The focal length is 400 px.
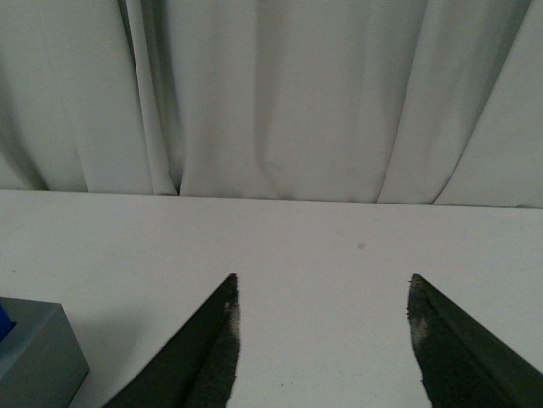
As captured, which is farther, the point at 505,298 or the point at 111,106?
the point at 111,106

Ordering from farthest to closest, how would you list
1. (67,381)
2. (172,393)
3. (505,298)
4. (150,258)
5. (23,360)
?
(150,258) > (505,298) > (67,381) > (23,360) > (172,393)

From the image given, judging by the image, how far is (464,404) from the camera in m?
0.074

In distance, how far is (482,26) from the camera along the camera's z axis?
0.374 meters

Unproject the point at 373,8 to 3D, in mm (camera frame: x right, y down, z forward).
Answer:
(99, -190, 377)

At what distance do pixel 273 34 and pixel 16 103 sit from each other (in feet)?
1.120

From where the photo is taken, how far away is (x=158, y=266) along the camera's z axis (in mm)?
446

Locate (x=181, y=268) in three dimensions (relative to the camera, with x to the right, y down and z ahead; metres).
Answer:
(-0.099, 0.071, 0.444)

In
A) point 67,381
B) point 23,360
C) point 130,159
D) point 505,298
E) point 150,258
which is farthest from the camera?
point 130,159

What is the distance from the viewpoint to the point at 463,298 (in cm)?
39.8

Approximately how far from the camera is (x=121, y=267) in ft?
1.460

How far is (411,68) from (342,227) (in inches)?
8.11

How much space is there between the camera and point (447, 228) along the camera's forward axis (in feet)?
1.625

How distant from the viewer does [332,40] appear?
0.402m

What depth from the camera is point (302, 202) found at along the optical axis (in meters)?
0.555

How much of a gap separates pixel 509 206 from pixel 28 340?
0.559 meters

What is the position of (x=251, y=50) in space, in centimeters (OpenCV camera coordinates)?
(-2.1, -16.1, 41.3)

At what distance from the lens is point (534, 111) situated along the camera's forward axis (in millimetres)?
408

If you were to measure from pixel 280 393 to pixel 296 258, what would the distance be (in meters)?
0.165

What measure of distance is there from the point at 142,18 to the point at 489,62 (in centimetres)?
35.8

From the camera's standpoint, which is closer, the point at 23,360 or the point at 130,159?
the point at 23,360

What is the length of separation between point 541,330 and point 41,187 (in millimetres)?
657
